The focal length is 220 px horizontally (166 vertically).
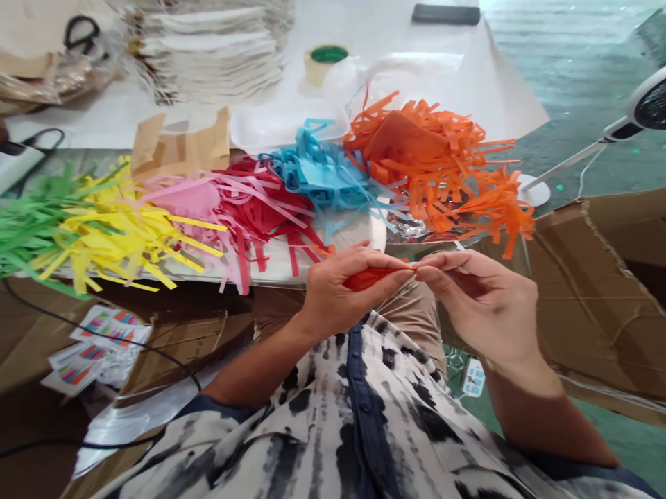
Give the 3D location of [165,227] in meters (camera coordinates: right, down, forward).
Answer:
(-0.273, -0.047, 0.343)

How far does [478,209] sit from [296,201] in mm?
288

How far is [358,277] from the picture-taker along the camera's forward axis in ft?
0.664

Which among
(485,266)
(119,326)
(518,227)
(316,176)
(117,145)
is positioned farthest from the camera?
(119,326)

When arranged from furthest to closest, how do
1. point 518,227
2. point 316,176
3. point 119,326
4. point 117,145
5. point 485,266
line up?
1. point 119,326
2. point 117,145
3. point 518,227
4. point 316,176
5. point 485,266

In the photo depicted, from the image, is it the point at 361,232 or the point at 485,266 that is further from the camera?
the point at 361,232

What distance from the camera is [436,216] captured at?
0.359m

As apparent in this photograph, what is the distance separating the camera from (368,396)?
266mm

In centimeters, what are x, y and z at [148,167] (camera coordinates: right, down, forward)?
(-31.8, -18.6, 36.3)

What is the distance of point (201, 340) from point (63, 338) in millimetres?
723

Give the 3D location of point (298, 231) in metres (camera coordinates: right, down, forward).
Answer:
(-0.059, -0.039, 0.356)

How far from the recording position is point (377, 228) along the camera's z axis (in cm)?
39.1

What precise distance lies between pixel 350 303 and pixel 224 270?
23.9 centimetres

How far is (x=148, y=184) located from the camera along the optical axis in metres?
0.339

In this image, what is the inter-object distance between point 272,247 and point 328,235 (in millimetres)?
96

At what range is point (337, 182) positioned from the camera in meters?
0.341

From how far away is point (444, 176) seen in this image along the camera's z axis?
38.5 centimetres

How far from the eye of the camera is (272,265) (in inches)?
13.66

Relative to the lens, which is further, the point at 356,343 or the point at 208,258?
the point at 356,343

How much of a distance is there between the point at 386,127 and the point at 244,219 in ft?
0.911

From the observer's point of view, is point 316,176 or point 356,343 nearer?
point 316,176

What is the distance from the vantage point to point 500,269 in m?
0.177

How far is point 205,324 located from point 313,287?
1.745ft
